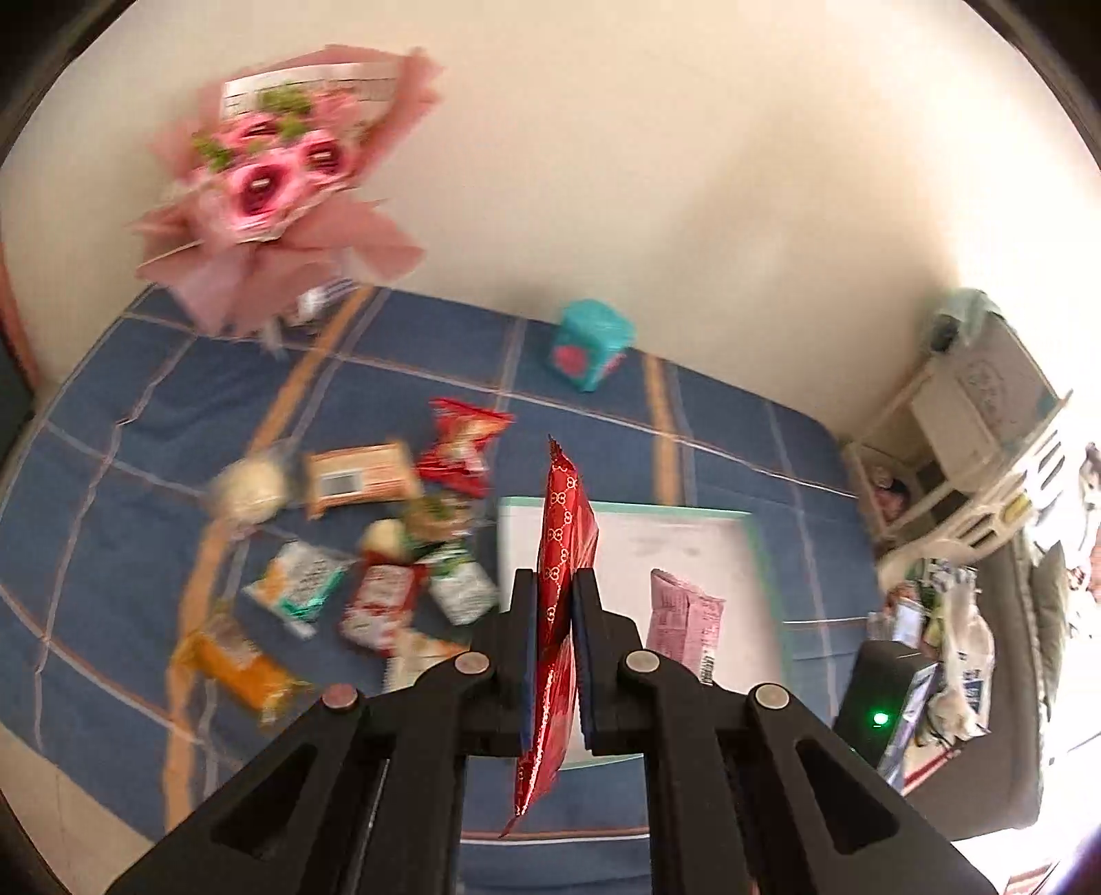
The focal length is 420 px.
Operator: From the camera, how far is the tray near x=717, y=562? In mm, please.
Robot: 409 mm
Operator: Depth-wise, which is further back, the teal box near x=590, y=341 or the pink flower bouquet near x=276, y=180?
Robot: The teal box
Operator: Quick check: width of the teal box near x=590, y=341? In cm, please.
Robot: 8.3 cm
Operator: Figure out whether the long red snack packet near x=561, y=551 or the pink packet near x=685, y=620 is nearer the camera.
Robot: The long red snack packet
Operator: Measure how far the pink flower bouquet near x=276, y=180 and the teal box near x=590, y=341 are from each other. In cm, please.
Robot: 36.9 cm
